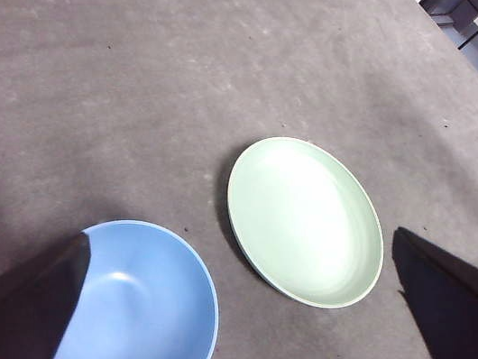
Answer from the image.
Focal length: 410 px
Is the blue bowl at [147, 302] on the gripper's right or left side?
Left
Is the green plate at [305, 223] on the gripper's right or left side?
Right
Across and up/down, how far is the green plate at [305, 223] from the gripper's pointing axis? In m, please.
Right by 0.070 m, down by 0.179 m
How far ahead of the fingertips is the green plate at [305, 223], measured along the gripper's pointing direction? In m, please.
0.302 m
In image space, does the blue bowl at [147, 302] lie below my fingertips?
Yes
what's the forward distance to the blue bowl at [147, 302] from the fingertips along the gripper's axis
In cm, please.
17.2 cm
